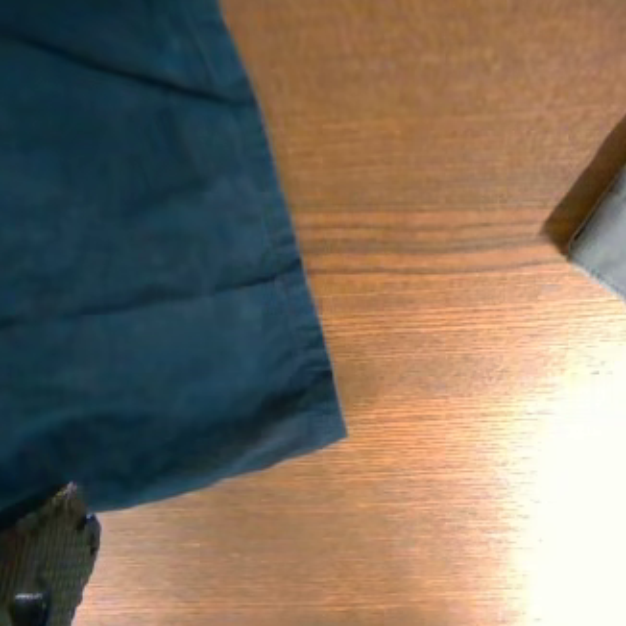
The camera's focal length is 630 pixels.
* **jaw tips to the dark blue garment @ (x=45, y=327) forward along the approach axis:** 188 mm
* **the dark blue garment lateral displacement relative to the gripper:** 160 mm to the left
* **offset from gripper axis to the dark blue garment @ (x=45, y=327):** 160 mm to the left, then 67 mm down
